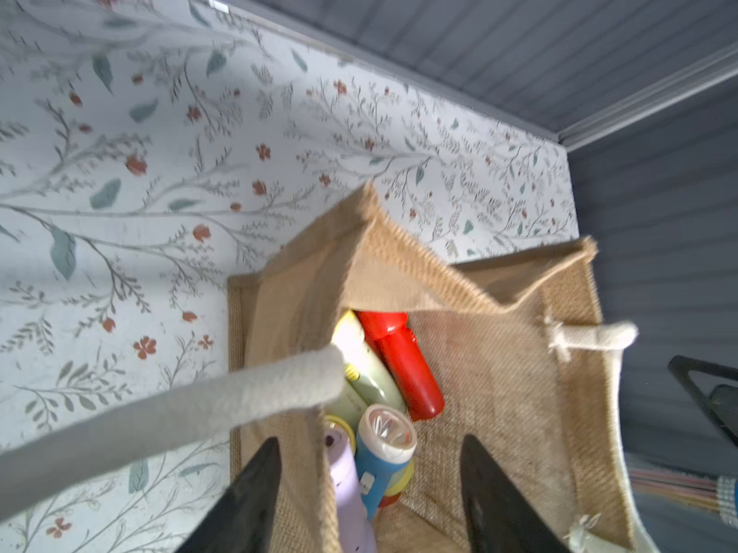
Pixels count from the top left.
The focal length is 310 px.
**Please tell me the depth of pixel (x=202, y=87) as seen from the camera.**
12.6 in

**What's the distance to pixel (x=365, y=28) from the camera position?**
17.4 in

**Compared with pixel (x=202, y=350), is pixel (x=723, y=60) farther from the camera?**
yes

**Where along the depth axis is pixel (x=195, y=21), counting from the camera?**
12.8 in

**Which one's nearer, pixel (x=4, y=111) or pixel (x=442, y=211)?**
pixel (x=4, y=111)

